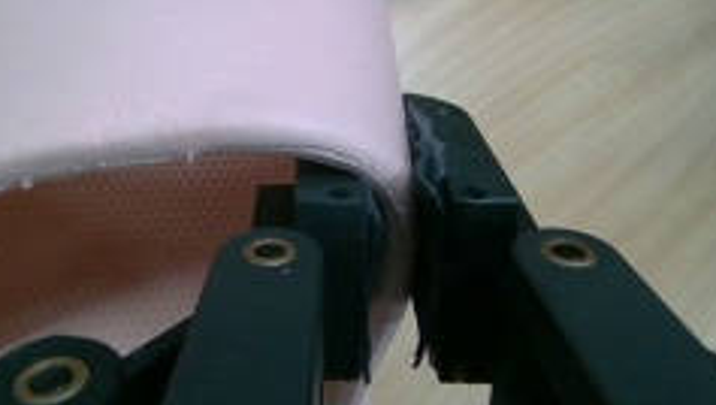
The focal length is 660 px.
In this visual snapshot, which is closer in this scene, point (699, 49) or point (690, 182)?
point (690, 182)

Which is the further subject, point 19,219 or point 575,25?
point 575,25

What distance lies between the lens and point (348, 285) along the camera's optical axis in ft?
0.26

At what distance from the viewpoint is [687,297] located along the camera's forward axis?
0.943 feet

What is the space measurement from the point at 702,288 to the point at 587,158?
74 millimetres

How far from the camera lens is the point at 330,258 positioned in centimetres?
8.0

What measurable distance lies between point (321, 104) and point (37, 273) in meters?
0.08

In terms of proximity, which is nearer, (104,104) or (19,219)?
(104,104)

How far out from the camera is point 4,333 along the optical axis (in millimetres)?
119

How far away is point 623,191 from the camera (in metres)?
0.29

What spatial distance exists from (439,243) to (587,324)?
2.2 centimetres

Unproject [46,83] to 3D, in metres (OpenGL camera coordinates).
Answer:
(-0.037, 0.014, -0.074)

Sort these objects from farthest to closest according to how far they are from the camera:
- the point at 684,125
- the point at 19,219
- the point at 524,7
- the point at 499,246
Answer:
the point at 684,125 > the point at 524,7 > the point at 19,219 > the point at 499,246

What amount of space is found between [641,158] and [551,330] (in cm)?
25.8

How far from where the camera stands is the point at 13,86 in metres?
0.07

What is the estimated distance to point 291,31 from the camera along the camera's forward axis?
8.6 cm

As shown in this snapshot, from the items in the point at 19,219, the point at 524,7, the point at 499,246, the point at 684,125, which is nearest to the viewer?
the point at 499,246

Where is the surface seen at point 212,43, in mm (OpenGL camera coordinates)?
(-18, 20, -80)

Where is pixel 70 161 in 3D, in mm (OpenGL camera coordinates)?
(-32, 5, -71)

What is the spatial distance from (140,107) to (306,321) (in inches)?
1.25

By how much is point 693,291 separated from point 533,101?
0.343ft

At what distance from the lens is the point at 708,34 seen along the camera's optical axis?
1.134ft

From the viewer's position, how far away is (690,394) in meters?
0.06
